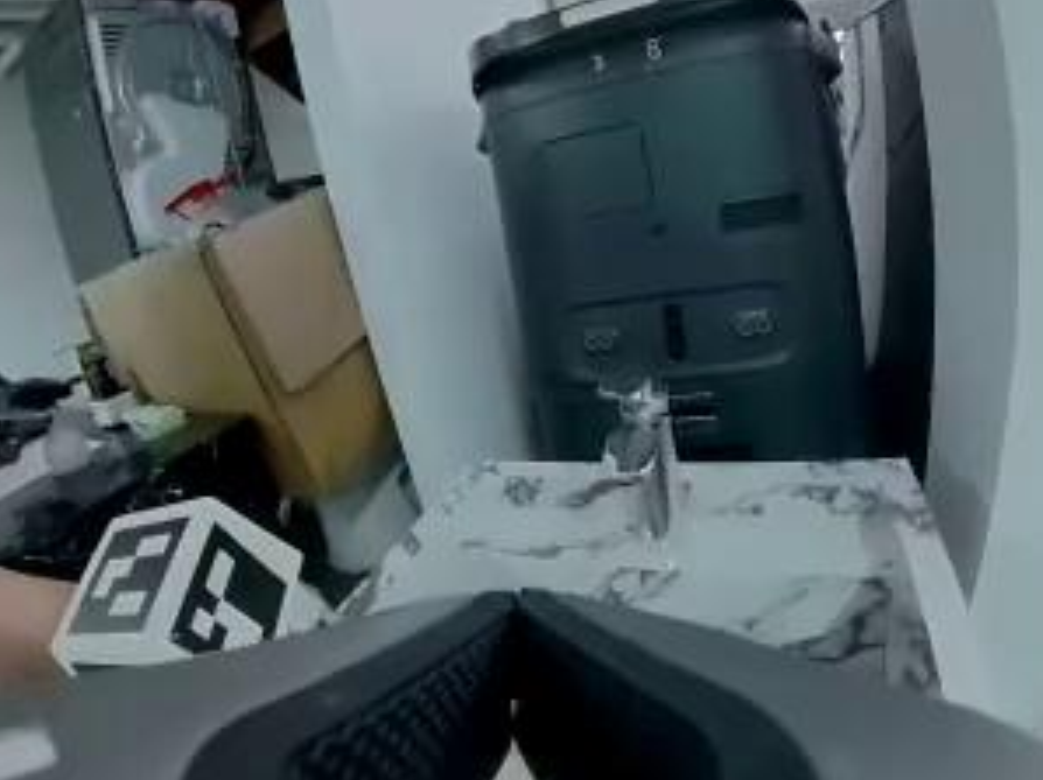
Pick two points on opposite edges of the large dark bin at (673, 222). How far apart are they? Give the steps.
Physical size ~ 51.2 cm
Edges: (507, 238), (845, 204)
Size in the image = sqrt((845 - 507)**2 + (238 - 204)**2) = 340 px
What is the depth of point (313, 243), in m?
0.814
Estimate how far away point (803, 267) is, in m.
0.688
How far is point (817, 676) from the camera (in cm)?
6.8
